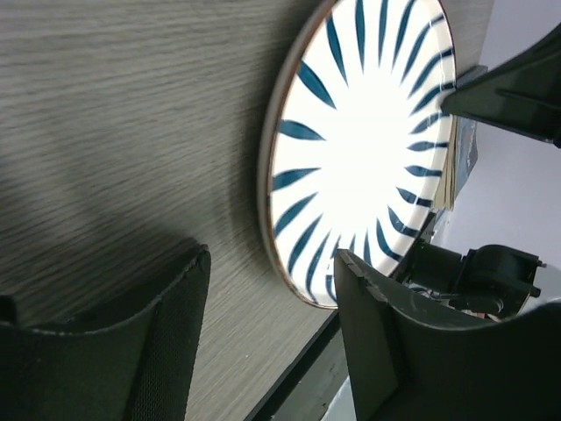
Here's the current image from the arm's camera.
The camera is separated from pixel (81, 24) by 88 mm.
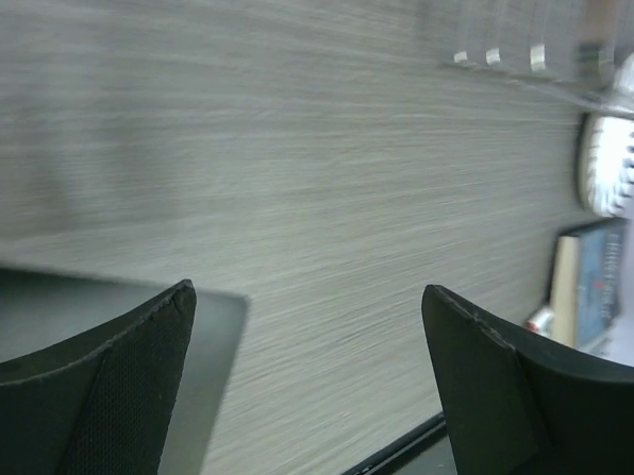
The camera is separated from pixel (468, 323) by 106 mm.
